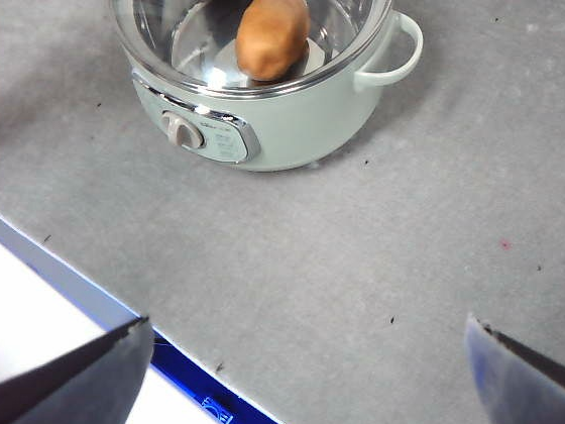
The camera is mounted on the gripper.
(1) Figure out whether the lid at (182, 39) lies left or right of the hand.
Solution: left
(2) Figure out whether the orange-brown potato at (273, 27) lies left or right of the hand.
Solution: left
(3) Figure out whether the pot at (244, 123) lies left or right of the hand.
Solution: left
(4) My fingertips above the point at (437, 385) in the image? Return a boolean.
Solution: true
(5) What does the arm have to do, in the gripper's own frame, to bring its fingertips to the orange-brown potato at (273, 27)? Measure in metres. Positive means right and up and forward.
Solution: -0.038, 0.101, 0.322
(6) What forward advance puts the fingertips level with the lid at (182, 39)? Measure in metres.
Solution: 0.390
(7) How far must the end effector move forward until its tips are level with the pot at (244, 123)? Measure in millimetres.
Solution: 263
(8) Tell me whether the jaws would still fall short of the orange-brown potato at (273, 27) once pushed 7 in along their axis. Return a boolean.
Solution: true
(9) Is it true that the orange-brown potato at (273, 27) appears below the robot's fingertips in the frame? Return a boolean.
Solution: false
